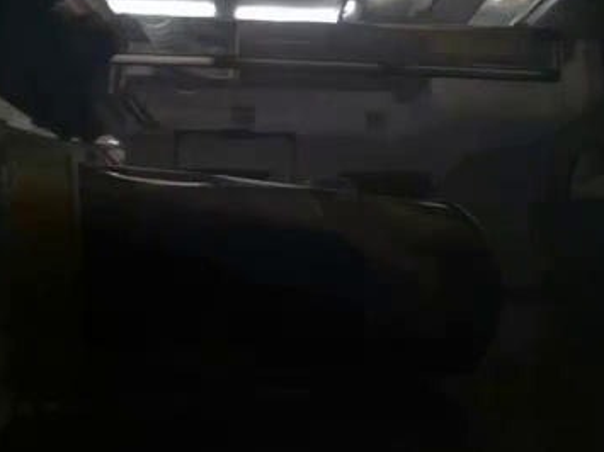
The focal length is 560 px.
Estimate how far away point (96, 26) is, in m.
0.342
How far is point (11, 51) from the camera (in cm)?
29.2
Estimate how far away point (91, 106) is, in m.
0.318
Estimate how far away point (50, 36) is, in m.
0.332
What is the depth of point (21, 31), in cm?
28.3
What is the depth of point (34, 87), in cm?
29.1
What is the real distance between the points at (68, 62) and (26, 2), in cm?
4.5
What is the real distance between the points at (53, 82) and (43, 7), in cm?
6.6
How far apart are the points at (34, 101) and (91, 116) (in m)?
0.031
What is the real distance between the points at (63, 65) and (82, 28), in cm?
2.6
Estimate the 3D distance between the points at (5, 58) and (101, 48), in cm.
11.2
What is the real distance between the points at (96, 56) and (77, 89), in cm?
8.6
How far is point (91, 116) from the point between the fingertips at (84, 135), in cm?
1.4
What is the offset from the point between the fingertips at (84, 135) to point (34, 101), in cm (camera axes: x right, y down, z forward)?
-2.1, -1.6, -1.4
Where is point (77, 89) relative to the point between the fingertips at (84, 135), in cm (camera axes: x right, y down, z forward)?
-0.8, -2.8, 1.1
